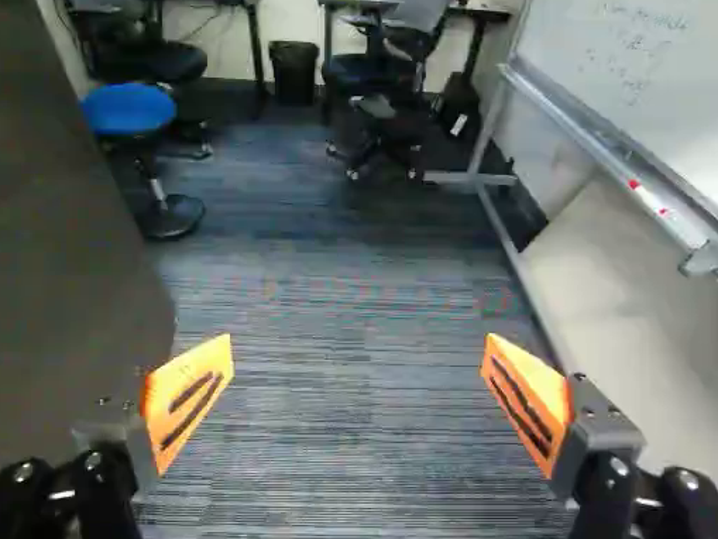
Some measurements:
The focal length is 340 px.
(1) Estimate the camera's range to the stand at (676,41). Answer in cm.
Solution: 76.7 cm
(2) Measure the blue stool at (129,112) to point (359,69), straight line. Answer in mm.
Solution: 1099 mm
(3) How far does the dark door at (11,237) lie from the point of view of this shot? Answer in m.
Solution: 0.483 m
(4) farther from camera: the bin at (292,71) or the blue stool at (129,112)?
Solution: the bin
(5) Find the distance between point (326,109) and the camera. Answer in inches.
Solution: 106.1 in
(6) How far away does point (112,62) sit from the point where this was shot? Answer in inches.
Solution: 63.3 in
